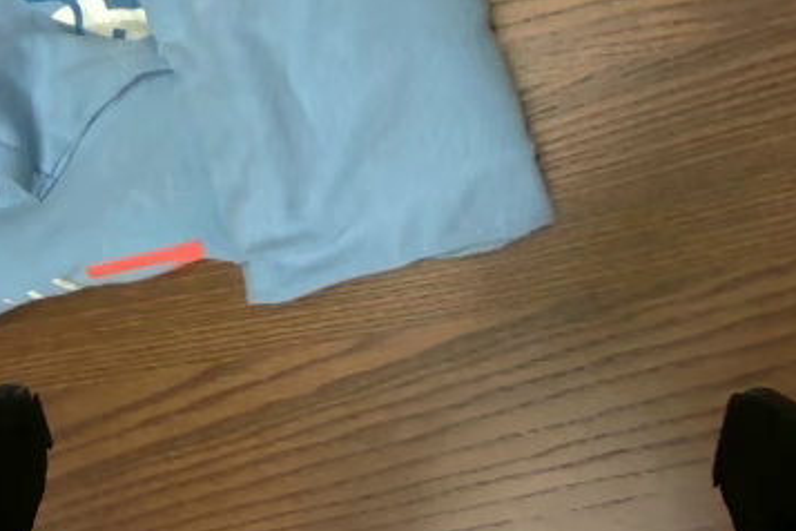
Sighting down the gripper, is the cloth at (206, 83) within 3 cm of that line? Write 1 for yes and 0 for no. 0
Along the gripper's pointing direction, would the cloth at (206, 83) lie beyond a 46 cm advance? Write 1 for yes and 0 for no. 0
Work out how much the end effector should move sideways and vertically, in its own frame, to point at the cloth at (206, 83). left by 7.4 cm and down by 2.4 cm
